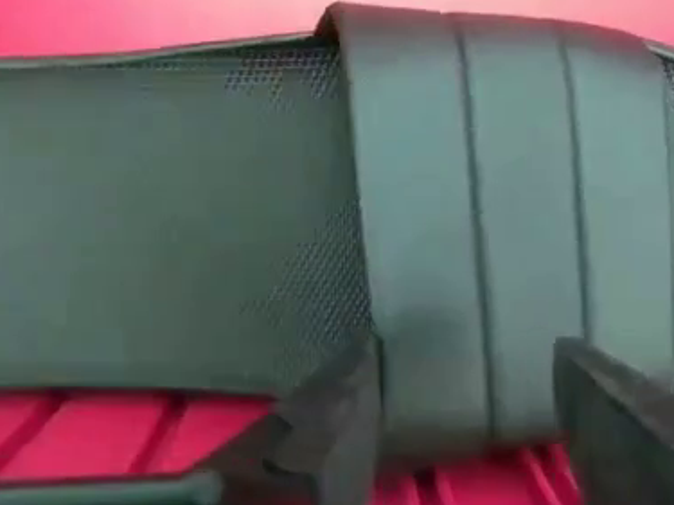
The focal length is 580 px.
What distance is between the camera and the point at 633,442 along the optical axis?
7.0cm

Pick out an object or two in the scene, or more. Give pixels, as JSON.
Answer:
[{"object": "slide", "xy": [288, 216]}]

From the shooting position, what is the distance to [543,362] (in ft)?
0.418

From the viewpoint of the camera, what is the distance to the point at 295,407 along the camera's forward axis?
77mm

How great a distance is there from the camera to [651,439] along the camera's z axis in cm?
6.5

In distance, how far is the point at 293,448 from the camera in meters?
0.066

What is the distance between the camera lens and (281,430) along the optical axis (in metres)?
0.071

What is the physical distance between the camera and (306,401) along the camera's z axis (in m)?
0.078

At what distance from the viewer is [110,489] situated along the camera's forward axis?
0.037 m
